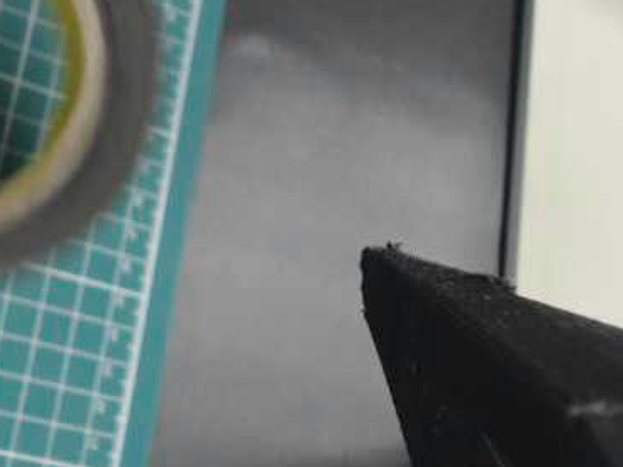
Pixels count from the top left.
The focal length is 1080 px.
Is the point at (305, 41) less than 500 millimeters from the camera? Yes
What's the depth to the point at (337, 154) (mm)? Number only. 356
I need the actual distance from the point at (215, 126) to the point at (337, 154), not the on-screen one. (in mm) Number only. 46
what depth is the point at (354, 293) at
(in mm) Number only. 349
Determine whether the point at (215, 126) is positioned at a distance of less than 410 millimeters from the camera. Yes
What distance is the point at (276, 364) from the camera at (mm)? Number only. 327
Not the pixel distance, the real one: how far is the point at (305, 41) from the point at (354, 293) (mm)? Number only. 85
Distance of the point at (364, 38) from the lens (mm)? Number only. 373
